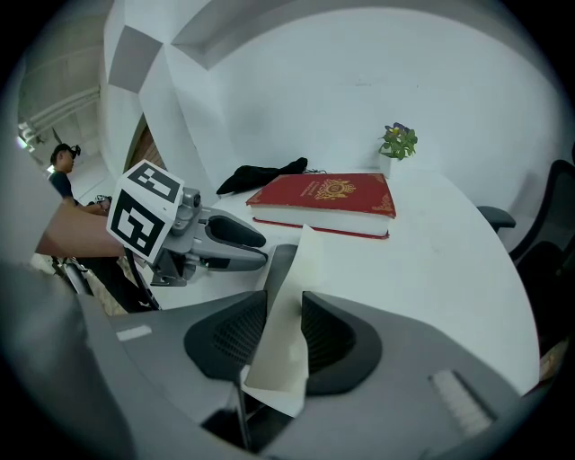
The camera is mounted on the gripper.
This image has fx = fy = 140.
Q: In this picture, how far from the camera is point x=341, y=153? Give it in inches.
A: 16.5 inches
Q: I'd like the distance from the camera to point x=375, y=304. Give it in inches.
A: 4.9 inches
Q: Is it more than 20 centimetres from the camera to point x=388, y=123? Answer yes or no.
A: yes
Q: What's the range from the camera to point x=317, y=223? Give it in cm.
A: 23.3 centimetres
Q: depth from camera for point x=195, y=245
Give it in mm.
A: 127 millimetres
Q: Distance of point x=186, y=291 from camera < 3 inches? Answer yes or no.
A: no
